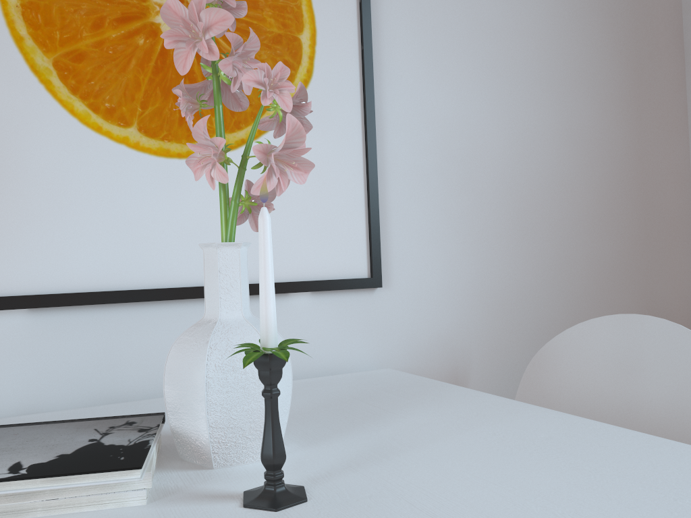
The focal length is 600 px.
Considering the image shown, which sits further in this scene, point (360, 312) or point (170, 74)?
point (360, 312)

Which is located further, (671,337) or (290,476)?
(671,337)

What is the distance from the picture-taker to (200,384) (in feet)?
2.04

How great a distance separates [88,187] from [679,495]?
897 millimetres

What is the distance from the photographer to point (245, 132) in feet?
3.63

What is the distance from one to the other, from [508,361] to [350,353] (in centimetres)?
41

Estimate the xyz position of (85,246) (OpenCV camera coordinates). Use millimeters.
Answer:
(-396, -10, 978)

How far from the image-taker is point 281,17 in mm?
1147

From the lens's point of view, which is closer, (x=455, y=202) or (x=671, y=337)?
(x=671, y=337)

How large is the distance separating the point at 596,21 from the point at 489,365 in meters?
0.94

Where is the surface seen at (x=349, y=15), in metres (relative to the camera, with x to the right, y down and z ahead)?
(0.05, -0.48, 1.22)

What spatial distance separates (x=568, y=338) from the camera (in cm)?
119

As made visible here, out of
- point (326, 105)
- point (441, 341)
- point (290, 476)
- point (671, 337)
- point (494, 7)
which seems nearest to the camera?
point (290, 476)

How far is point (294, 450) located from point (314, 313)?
19.4 inches

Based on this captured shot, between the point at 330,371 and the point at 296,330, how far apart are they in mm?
110

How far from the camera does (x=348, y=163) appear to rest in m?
1.20

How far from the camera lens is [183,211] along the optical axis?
105 cm

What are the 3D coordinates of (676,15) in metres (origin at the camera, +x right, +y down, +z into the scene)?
(0.99, -0.67, 1.70)

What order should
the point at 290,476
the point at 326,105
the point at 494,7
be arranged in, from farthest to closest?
the point at 494,7
the point at 326,105
the point at 290,476

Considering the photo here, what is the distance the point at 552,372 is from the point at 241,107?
83 cm

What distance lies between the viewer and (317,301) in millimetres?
1170

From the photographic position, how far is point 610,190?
155cm

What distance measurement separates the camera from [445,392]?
3.14 ft
